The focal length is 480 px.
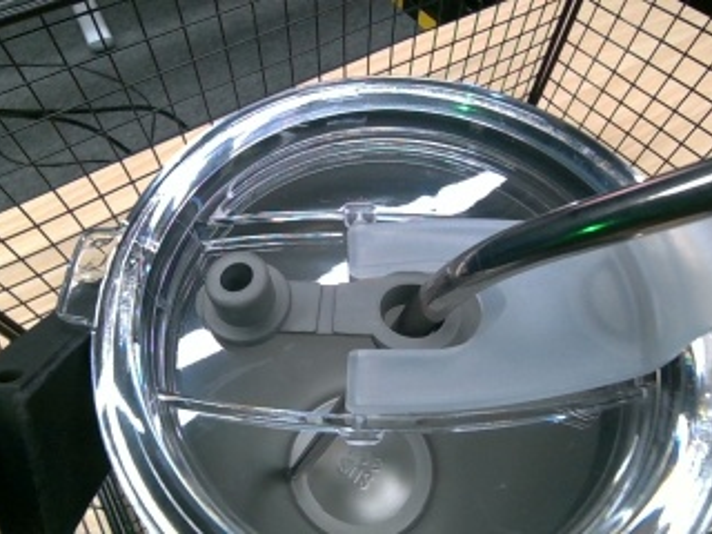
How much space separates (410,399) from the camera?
0.258 ft

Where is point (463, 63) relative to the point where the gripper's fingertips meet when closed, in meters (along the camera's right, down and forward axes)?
(0.079, -0.169, 0.269)

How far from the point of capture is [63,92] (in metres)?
1.273

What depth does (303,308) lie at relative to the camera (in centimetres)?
8.5

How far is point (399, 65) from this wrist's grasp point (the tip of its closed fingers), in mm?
306

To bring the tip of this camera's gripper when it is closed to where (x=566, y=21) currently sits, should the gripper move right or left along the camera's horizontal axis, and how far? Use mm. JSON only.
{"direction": "right", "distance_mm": 112}

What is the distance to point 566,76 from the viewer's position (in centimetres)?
38.4

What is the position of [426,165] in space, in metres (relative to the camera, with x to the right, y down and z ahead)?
(0.017, -0.024, 0.116)

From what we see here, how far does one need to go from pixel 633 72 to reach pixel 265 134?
0.398m

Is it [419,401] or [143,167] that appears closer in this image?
[419,401]

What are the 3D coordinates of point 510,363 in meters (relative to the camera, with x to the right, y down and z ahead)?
(0.025, 0.016, 0.079)

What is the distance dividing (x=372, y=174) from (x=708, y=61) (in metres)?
0.427

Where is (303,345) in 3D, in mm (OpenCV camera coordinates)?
(-9, 14, 85)

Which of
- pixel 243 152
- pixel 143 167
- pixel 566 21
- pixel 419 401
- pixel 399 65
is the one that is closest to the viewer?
pixel 419 401

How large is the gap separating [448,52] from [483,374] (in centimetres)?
36.5

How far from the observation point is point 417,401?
3.09 inches

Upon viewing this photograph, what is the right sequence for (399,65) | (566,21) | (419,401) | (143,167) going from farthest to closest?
(399,65) → (143,167) → (566,21) → (419,401)

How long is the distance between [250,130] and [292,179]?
14mm

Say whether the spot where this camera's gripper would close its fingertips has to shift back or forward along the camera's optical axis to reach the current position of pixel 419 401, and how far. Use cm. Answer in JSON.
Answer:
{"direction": "back", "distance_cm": 3.5}

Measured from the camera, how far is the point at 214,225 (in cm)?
10.0

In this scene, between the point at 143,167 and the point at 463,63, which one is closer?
the point at 143,167

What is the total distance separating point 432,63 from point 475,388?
355mm

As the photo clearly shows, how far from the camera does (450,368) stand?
80mm

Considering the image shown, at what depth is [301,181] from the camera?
0.366 ft

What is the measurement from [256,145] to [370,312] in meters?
0.047

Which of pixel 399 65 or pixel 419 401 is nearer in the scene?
pixel 419 401

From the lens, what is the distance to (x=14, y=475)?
2.47 inches
